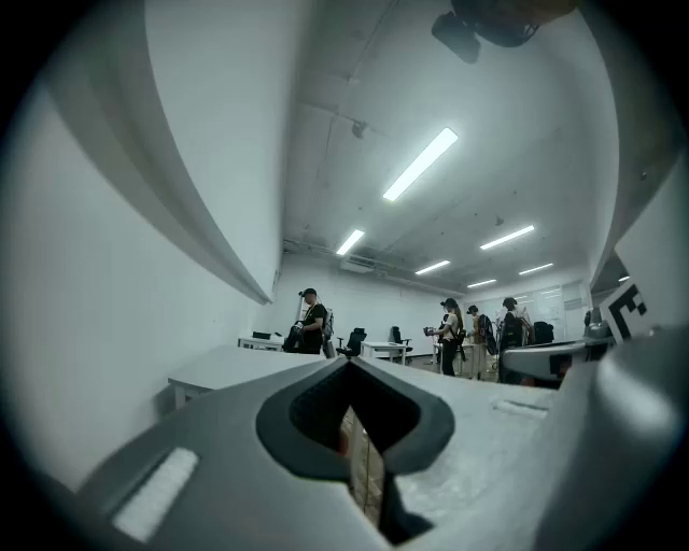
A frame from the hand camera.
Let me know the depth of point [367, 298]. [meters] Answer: 5.1 m, roughly.
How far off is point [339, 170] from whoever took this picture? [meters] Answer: It's about 2.2 m away.
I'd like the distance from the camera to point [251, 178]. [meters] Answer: Depth: 0.9 m.
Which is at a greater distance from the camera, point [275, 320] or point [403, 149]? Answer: My answer is point [275, 320].
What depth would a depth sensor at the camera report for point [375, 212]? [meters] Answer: Estimated at 3.1 m.
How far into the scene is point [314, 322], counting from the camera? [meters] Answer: Maybe 2.2 m.
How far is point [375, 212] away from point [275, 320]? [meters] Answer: That's roughly 3.5 m.
